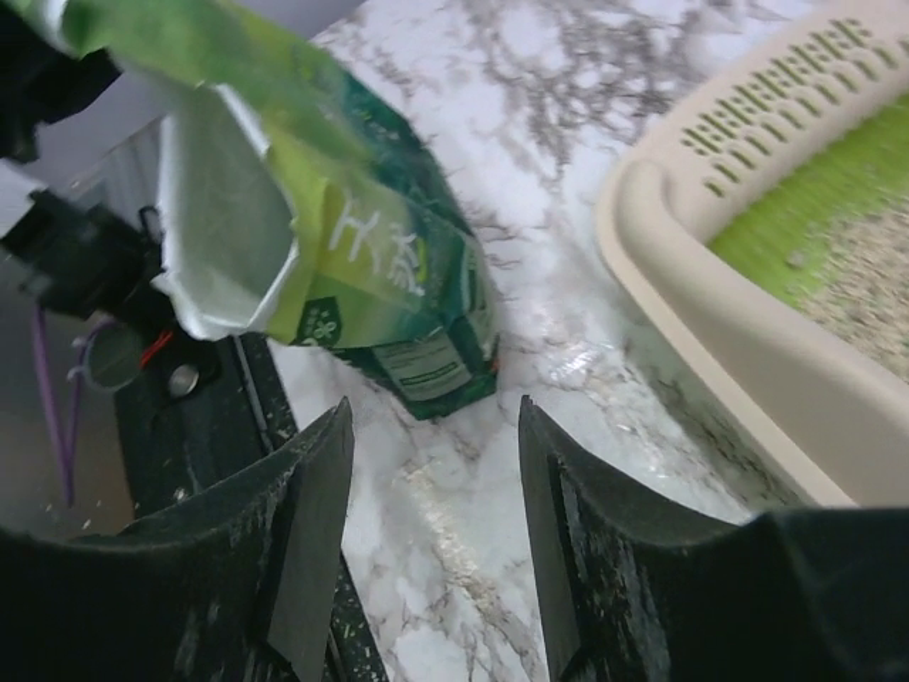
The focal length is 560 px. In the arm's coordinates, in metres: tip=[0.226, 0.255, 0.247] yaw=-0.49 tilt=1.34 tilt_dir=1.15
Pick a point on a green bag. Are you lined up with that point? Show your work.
Green bag: pixel (317, 230)
Spot straight below the gripper: (558, 530)
Gap right in the image ≈ -0.050 m
Gap up in the image ≈ 0.081 m
Image right, in the arm's axes = (cos(yaw), sin(yaw)) = (cos(-0.49), sin(-0.49)) = (0.882, -0.471)
Image up, in the arm's axes = (-sin(yaw), cos(yaw)) = (0.471, 0.882)
Move = gap right × image right + gap up × image up = -0.050 × (0.882, -0.471) + 0.081 × (0.471, 0.882) = (-0.006, 0.095) m
Target = tip + move = (0.226, 0.255) + (-0.006, 0.095) = (0.220, 0.350) m
Distance to move = √((-0.006)² + 0.095²) = 0.095 m
Lined up (within 0.02 m)? 0.095 ≥ 0.02, so no
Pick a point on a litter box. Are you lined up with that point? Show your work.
Litter box: pixel (821, 412)
Spot straight below the gripper: (558, 530)
Gap right in the image ≈ 0.126 m
Gap up in the image ≈ 0.025 m
Image right, in the arm's axes = (cos(yaw), sin(yaw)) = (cos(-0.49), sin(-0.49)) = (0.882, -0.471)
Image up, in the arm's axes = (-sin(yaw), cos(yaw)) = (0.471, 0.882)
Move = gap right × image right + gap up × image up = 0.126 × (0.882, -0.471) + 0.025 × (0.471, 0.882) = (0.123, -0.037) m
Target = tip + move = (0.226, 0.255) + (0.123, -0.037) = (0.349, 0.218) m
Distance to move = √(0.123² + (-0.037)²) = 0.128 m
Lined up (within 0.02 m)? 0.128 ≥ 0.02, so no
